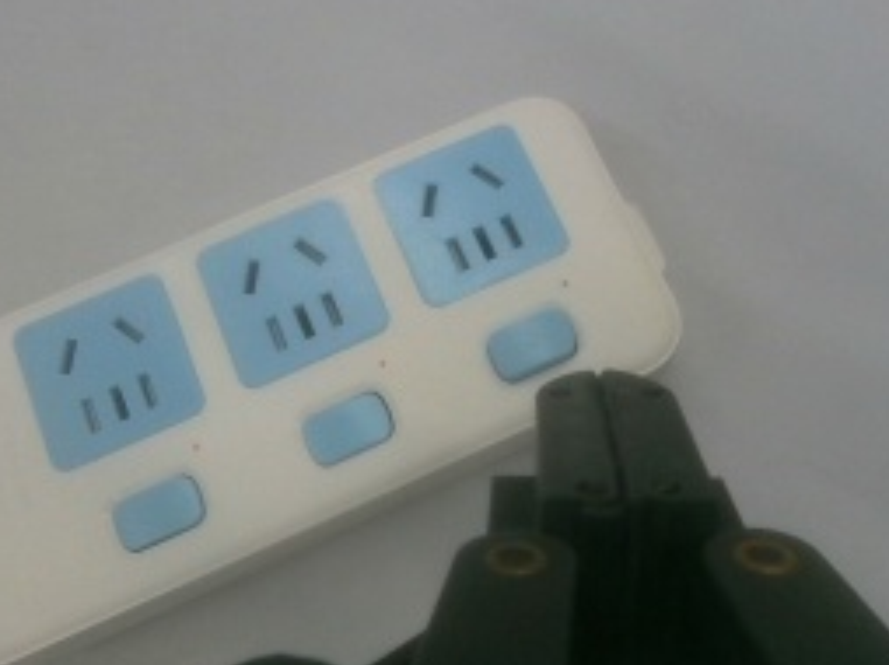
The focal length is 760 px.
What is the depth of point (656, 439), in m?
0.09
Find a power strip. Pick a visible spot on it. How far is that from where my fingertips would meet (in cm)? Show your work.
Where the fingertips would meet: at (591, 425), depth: about 11.2 cm
Power strip: at (201, 407), depth: about 15.9 cm
Ahead = object depth - fingertip depth = 15.9 - 11.2 = 4.7 cm
Right of the fingertips: about -7.8 cm
Down from the fingertips: about -0.1 cm
Straight-line distance = sqrt(ahead^2 + right^2 + down^2) = sqrt(4.7^2 + (-7.8)^2 + (-0.1)^2) = 9.1 cm
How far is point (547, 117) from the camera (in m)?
0.17
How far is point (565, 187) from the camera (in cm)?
16.9
